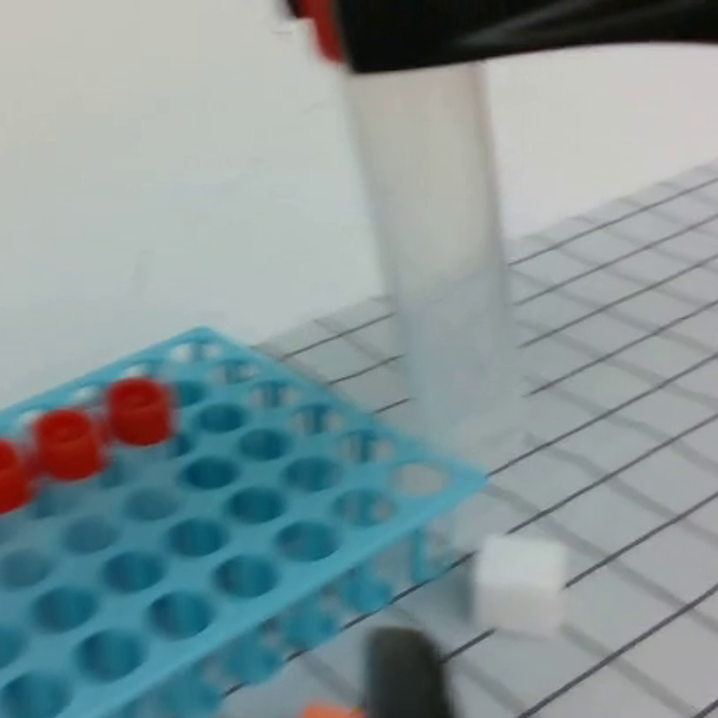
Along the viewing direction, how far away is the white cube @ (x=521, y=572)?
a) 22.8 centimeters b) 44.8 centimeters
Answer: b
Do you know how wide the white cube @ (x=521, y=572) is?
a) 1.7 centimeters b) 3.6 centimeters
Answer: b
